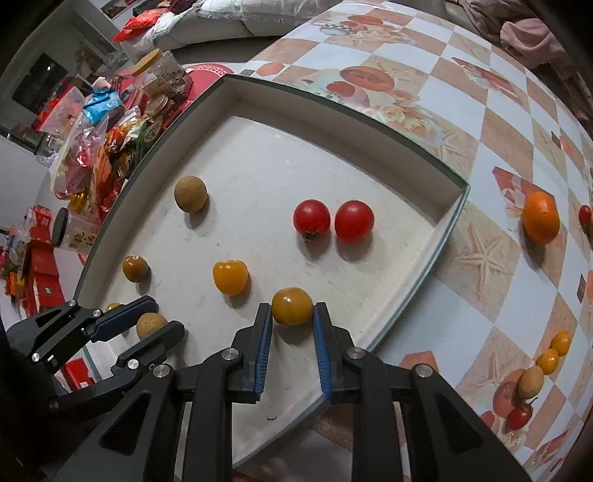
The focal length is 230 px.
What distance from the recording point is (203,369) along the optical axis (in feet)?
0.222

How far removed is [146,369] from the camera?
0.100 m

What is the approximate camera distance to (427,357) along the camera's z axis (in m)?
0.110

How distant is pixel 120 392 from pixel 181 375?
0.176 feet

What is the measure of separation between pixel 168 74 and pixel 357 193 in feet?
2.152

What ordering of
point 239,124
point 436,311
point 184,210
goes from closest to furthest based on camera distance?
1. point 436,311
2. point 184,210
3. point 239,124

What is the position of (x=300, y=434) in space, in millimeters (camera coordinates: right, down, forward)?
(6, 122, 118)

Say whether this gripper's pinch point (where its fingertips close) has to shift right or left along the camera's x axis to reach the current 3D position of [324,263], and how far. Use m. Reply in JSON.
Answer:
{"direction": "right", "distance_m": 0.018}

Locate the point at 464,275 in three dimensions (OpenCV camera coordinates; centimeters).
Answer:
(10.9, 1.4, 11.3)

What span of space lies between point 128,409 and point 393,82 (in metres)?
0.270

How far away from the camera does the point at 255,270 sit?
0.463ft

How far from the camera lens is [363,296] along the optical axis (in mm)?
125

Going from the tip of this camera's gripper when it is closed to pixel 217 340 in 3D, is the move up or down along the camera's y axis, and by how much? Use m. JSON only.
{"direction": "down", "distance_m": 0.022}

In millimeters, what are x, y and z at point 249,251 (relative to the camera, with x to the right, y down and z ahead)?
(-26, -1, 144)

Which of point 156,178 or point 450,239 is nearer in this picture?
point 450,239

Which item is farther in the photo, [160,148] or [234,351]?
[160,148]

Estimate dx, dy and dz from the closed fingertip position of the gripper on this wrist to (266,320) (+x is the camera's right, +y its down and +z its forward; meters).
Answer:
(-0.013, -0.005, -0.026)

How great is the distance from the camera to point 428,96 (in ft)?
0.455

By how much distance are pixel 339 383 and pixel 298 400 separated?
7.3cm

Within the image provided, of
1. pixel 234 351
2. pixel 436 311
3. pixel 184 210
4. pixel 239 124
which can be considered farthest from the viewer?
pixel 239 124

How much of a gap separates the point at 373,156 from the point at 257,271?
0.352 feet

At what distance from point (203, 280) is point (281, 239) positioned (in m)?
0.061

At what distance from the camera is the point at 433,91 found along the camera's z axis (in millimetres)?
138

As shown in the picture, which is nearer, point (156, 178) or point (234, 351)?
point (234, 351)

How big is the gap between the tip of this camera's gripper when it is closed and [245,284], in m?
0.036

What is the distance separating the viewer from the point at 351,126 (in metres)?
0.126

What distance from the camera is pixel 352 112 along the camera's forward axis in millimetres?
116
